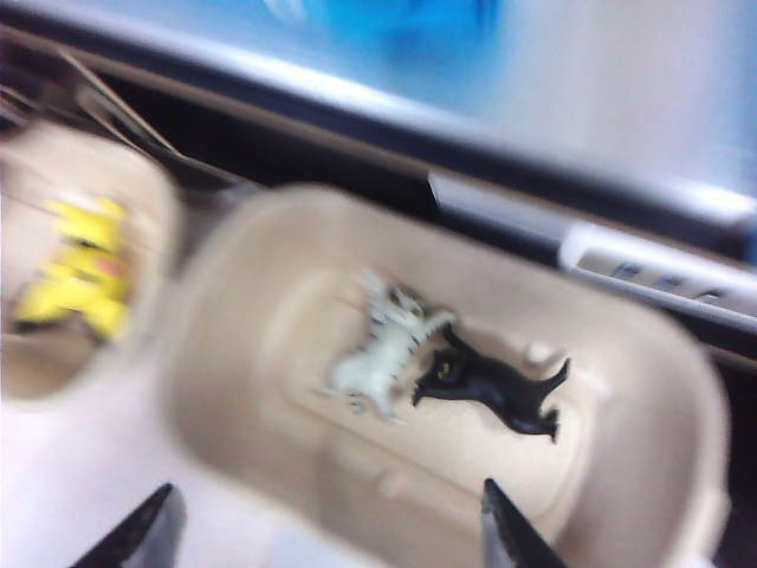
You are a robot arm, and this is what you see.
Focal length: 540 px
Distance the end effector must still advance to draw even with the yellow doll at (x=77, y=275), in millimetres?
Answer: approx. 145mm
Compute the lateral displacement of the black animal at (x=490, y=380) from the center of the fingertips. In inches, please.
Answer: right: 1.9in
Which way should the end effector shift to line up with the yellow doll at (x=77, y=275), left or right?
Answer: left
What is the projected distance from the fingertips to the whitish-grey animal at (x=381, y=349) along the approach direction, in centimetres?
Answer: approx. 12.1cm
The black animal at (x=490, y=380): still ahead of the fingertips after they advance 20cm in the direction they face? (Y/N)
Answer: N
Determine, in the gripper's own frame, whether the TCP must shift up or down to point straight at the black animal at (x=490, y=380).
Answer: down
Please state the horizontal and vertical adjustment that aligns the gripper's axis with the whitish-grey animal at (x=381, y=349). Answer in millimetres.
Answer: right: 5mm / down: 65mm
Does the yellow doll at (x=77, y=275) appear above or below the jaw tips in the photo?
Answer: above
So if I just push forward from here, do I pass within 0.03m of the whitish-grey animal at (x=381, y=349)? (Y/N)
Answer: N
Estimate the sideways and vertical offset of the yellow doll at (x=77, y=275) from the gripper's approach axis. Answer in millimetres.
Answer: left: 133mm / down: 43mm
